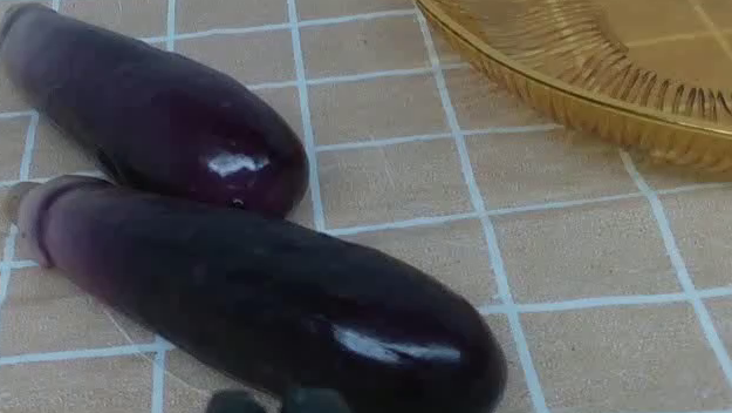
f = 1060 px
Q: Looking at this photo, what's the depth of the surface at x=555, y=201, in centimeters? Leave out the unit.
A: 32.4
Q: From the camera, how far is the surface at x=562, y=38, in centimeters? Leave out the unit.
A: 38.5
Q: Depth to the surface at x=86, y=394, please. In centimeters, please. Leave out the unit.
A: 27.4
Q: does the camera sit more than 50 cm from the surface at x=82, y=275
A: no
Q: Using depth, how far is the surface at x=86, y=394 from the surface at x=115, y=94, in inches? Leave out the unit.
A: 3.6
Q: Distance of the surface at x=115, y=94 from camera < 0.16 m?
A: no
